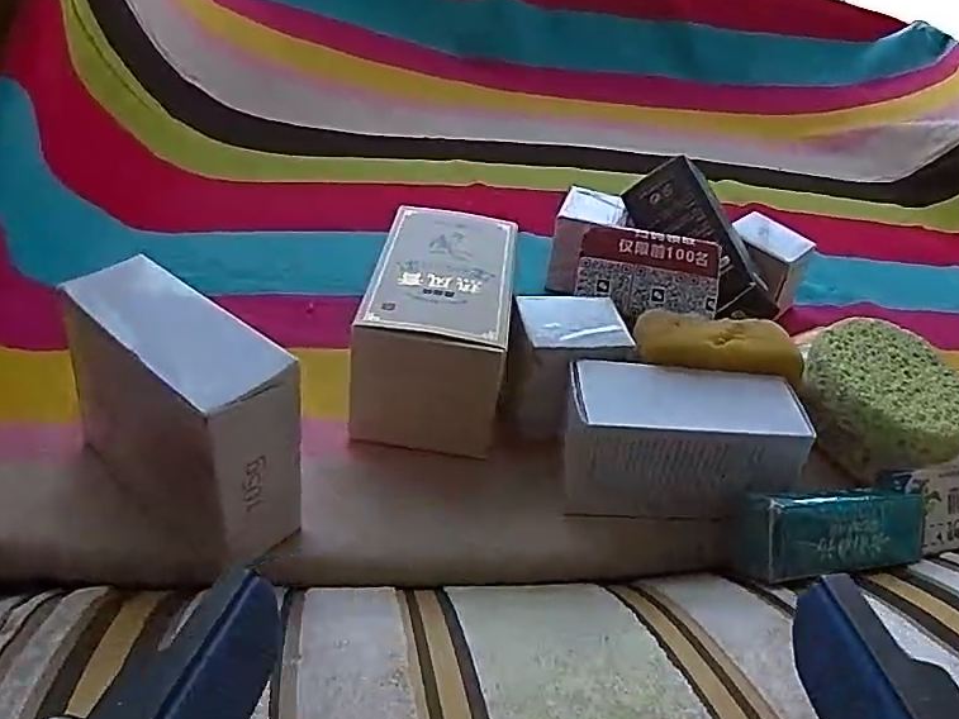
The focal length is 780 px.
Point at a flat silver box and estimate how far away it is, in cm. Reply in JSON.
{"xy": [687, 436], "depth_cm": 24.5}
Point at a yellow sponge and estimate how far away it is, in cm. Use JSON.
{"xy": [718, 343], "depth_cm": 27.4}
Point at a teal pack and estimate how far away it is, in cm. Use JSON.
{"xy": [826, 533], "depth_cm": 23.7}
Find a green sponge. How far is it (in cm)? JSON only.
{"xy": [892, 398], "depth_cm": 27.8}
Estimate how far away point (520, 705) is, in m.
0.167
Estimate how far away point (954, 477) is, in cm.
26.4
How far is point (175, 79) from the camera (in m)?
0.442
